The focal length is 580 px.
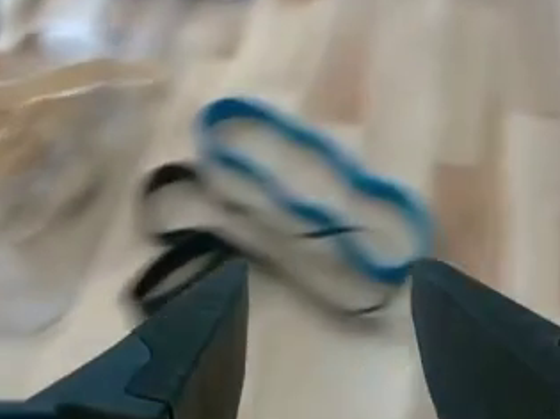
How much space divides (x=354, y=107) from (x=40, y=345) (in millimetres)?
222

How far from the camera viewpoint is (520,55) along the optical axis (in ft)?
1.255

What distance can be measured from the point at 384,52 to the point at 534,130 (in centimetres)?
11.1

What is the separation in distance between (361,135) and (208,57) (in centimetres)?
12.2

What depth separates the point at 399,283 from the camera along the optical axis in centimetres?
28.8

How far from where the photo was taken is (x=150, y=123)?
1.166 ft

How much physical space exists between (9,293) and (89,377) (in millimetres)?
255

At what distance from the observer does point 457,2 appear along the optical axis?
0.416 meters

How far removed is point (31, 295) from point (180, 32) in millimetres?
213

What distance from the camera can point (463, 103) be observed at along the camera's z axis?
1.175ft

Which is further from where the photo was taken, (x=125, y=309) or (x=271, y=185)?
(x=271, y=185)

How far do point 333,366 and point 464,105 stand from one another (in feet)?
0.617

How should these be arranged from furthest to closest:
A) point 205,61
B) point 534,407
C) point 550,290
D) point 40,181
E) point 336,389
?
point 205,61 > point 40,181 > point 550,290 > point 336,389 > point 534,407

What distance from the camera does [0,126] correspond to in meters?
0.317

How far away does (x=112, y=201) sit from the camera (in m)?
0.321

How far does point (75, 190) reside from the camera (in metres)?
0.307

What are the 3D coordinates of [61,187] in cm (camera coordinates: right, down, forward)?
(-11.5, -1.2, 30.3)

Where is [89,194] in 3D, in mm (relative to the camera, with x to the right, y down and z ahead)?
(-105, -9, 317)

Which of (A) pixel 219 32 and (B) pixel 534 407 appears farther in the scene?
(A) pixel 219 32

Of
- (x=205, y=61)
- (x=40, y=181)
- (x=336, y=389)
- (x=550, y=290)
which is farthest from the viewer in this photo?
(x=205, y=61)

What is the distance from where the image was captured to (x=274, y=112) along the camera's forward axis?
0.348 meters

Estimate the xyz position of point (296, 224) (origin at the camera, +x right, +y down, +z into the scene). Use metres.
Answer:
(0.008, 0.008, 0.310)

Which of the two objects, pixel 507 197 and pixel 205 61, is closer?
pixel 507 197
